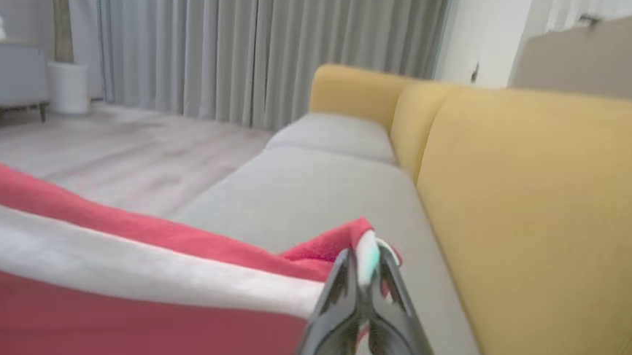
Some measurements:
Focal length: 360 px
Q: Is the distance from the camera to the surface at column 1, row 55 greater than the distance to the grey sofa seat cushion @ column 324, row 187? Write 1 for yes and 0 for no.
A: 1
